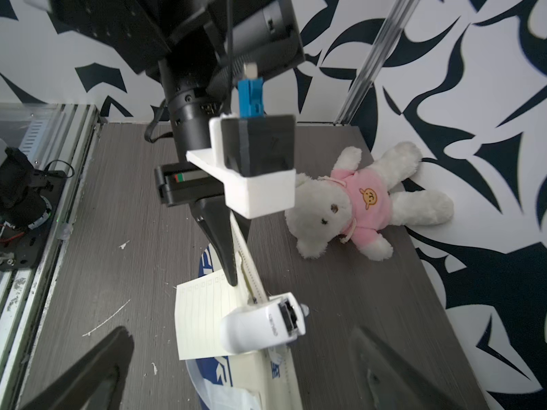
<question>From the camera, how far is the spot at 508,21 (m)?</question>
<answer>0.396 m</answer>
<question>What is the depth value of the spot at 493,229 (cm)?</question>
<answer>42.3 cm</answer>
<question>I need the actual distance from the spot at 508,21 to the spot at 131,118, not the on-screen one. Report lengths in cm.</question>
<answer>79.1 cm</answer>
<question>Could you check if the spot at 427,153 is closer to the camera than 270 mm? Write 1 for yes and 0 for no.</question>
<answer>0</answer>
